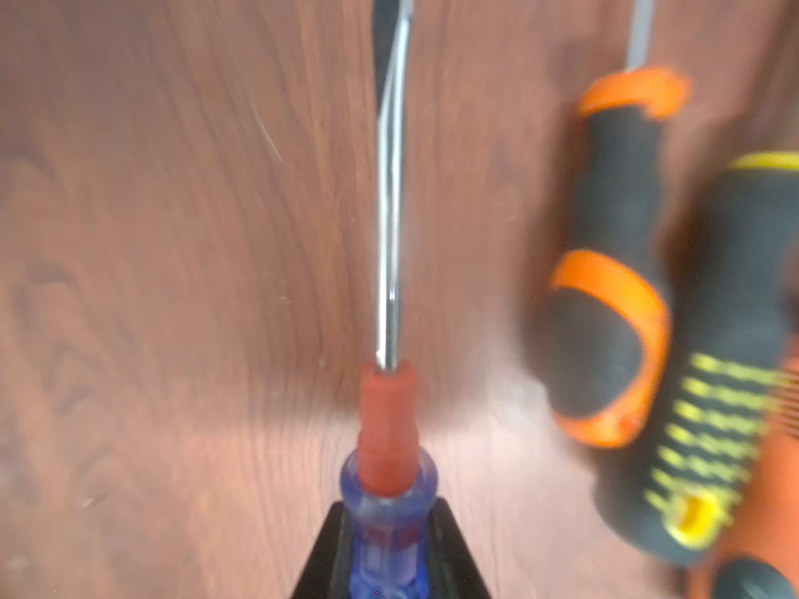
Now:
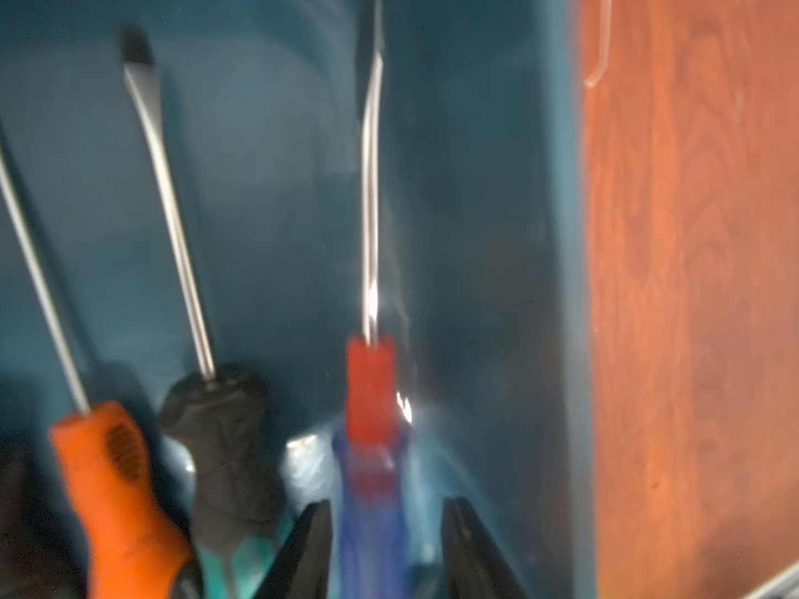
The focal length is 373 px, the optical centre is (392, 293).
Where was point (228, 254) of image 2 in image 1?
out of view
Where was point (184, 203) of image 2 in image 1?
out of view
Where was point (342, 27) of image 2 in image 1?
out of view
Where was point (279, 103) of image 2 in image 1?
out of view
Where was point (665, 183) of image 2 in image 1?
out of view
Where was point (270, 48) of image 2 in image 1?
out of view
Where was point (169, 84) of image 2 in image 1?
out of view
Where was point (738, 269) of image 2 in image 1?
out of view
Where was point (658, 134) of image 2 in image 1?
out of view
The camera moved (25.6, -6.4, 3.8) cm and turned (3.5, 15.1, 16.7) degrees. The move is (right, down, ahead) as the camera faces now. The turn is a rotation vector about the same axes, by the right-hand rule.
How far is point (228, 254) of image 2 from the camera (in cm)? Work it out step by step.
Same point in image 1: out of view, so can't triangulate
Estimated depth ≈ 10.5 cm
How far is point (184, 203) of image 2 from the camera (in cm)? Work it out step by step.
Same point in image 1: out of view, so can't triangulate
Estimated depth ≈ 10.0 cm
